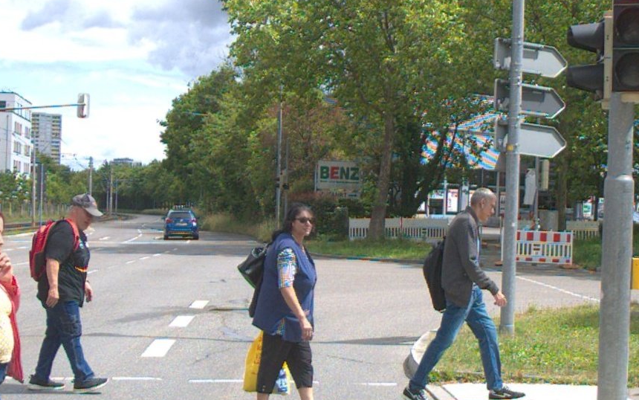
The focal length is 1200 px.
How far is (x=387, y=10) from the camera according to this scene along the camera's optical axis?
1663 inches

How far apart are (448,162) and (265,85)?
1042 cm

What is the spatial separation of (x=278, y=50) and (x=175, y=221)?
16.7 m

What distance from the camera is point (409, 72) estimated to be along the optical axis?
4026 centimetres

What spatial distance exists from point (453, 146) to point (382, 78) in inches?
261

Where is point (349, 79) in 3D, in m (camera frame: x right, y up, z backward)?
(1.29, 4.91, -51.30)

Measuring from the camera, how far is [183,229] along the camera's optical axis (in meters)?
58.4

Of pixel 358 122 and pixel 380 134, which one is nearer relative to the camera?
pixel 358 122

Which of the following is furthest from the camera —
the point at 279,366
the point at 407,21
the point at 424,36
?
the point at 407,21

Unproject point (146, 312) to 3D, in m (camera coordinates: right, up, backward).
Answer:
(-2.50, -1.56, -17.29)

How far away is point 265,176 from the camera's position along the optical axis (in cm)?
5894

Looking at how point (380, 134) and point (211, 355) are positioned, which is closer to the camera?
point (211, 355)

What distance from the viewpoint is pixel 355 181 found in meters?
55.4

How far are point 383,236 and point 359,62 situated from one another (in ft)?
21.1

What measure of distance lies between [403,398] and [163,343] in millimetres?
4231

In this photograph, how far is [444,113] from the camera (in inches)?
1734

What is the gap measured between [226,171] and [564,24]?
30.3 meters

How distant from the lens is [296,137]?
58.7 metres

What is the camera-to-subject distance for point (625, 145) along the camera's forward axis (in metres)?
60.6

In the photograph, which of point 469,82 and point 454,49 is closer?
point 454,49

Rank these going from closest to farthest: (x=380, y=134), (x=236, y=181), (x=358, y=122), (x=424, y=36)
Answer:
(x=424, y=36)
(x=358, y=122)
(x=380, y=134)
(x=236, y=181)

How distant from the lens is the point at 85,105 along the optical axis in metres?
52.5

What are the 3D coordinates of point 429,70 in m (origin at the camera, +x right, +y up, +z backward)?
(4.07, 4.57, -44.55)
